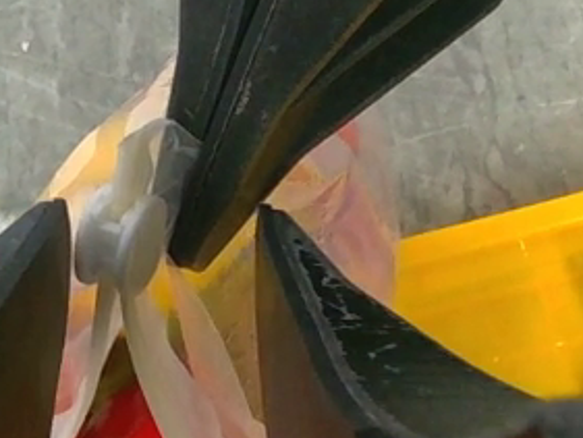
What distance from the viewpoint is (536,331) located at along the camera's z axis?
15.79 inches

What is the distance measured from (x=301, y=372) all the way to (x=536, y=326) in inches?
12.99

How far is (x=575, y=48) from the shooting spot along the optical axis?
43.0 cm

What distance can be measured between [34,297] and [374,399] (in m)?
0.056

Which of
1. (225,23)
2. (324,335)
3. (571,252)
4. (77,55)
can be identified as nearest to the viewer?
(324,335)

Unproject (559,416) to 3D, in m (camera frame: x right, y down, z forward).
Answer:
(0.010, 0.008, 0.037)

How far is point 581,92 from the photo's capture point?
42.4cm

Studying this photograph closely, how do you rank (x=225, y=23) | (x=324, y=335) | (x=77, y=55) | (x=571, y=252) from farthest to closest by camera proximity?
1. (x=77, y=55)
2. (x=571, y=252)
3. (x=225, y=23)
4. (x=324, y=335)

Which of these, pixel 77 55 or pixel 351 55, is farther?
pixel 77 55

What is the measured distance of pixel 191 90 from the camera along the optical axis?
0.136m

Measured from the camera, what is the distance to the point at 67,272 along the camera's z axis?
5.49 inches

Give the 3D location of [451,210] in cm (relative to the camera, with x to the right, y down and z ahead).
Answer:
(7.2, -0.5, 42.2)

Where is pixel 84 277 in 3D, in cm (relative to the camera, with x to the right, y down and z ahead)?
(-3.3, 0.9, 14.0)

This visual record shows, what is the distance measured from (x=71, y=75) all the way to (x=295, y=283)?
38.8 cm

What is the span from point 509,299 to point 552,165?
2.58 inches

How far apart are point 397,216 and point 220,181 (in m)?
0.288

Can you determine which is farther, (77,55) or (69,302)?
(77,55)

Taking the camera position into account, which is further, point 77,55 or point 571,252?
point 77,55

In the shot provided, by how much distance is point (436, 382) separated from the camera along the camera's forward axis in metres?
0.082

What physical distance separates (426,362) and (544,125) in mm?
355

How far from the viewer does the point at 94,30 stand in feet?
1.549

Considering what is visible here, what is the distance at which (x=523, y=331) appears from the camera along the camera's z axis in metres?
0.402

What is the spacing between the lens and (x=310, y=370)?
8.6 cm
